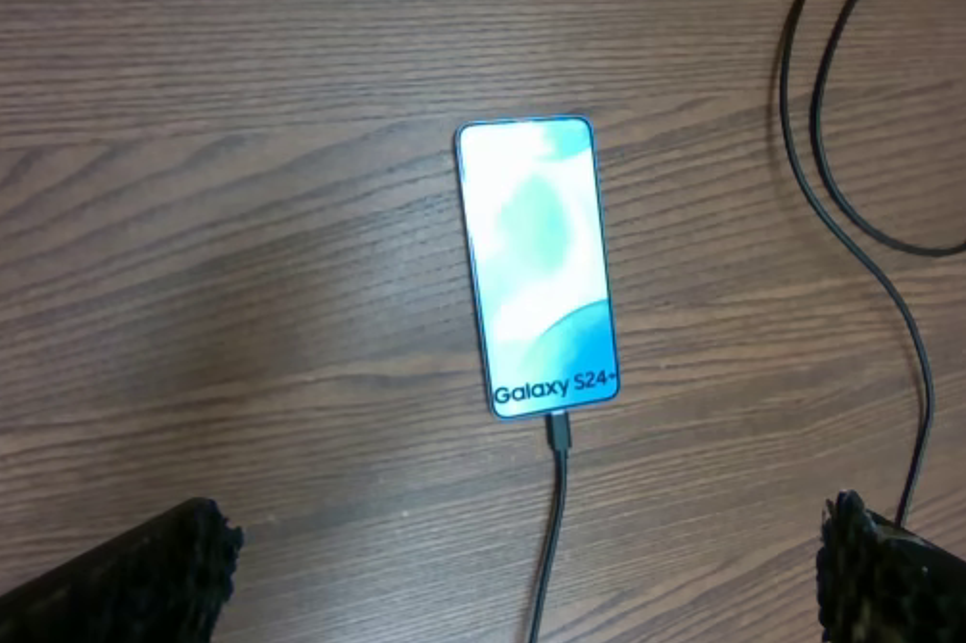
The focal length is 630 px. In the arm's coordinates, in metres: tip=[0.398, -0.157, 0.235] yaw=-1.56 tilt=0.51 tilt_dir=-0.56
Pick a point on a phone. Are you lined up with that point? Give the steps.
Phone: pixel (529, 179)
Where the gripper would land: (396, 362)
Error right in the picture ≈ 0.068 m
Error up in the picture ≈ 0.098 m
Picture right, in the arm's axes = (cos(yaw), sin(yaw)) = (cos(-1.56), sin(-1.56)) = (0.011, -1.000)
Picture up, in the arm's axes = (-sin(yaw), cos(yaw)) = (1.000, 0.011)
Move = error right × picture right + error up × picture up = 0.068 × (0.011, -1.000) + 0.098 × (1.000, 0.011) = (0.099, -0.067) m
New position = tip + move = (0.398, -0.157) + (0.099, -0.067) = (0.497, -0.224) m
Length of the move = √(0.099² + (-0.067)²) = 0.120 m
Lined up (within 0.02 m)? 0.120 ≥ 0.02, so no
